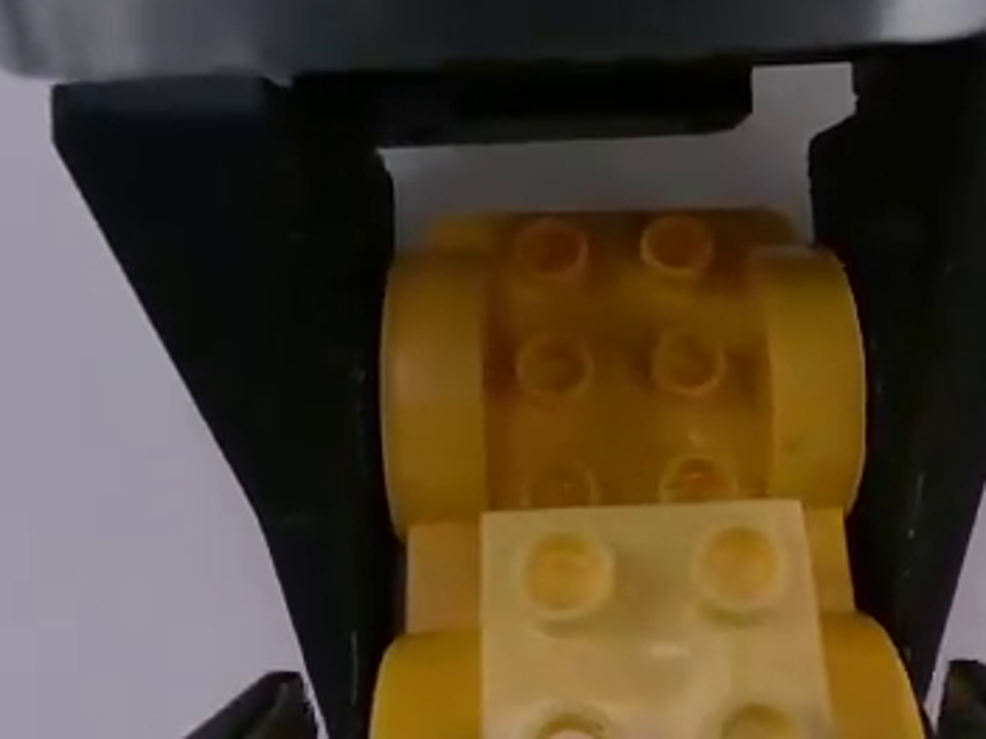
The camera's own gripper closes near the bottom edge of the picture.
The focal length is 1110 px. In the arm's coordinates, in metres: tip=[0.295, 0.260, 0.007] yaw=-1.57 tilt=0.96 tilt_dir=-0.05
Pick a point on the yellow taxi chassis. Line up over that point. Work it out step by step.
Yellow taxi chassis: at (619, 375)
Where the gripper would land: (627, 732)
Offset right in the picture ≈ 0.000 m
Offset up in the picture ≈ 0.041 m
Picture right, in the arm's axes = (cos(yaw), sin(yaw)) = (cos(-1.57), sin(-1.57)) = (0.001, -1.000)
Picture up, in the arm's axes = (-sin(yaw), cos(yaw)) = (1.000, 0.001)
Move = offset right × picture right + offset up × picture up = 0.000 × (0.001, -1.000) + 0.041 × (1.000, 0.001) = (0.041, 0.000) m
Goal = tip + move = (0.295, 0.260) + (0.041, 0.000) = (0.336, 0.260) m
Length of the move = √(0.041² + 0.000²) = 0.041 m
Lined up already (within 0.02 m)? 0.041 ≥ 0.02, so no
